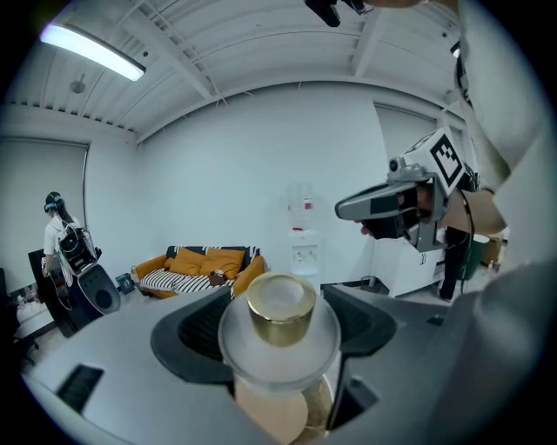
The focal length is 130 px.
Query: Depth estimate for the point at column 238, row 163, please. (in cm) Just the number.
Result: 156.9
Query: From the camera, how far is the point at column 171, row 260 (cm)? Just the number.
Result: 168.7
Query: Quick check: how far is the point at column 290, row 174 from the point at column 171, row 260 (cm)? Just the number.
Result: 217.9
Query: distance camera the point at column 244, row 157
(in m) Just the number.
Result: 1.546
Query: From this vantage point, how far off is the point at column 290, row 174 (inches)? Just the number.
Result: 59.2
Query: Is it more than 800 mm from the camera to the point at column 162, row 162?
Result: Yes
